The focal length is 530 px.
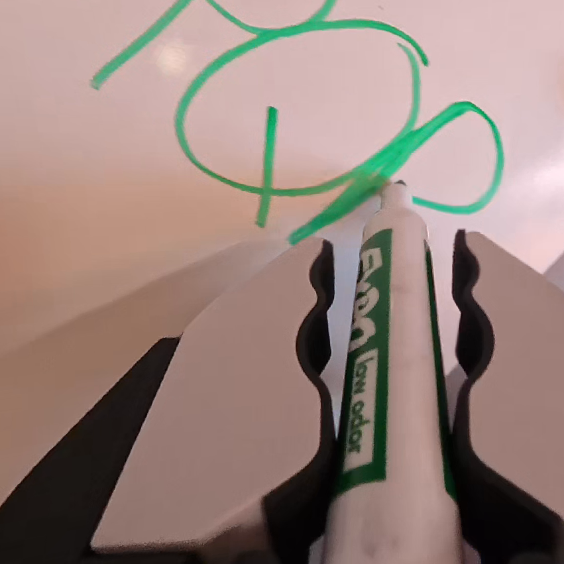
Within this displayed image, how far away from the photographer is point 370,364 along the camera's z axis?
0.09 m

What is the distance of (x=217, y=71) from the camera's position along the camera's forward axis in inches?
6.07

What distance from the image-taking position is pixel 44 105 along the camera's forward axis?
15.9 centimetres

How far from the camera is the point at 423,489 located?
0.07m

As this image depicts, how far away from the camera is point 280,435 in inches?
3.05

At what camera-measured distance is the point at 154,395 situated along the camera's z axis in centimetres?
8.9
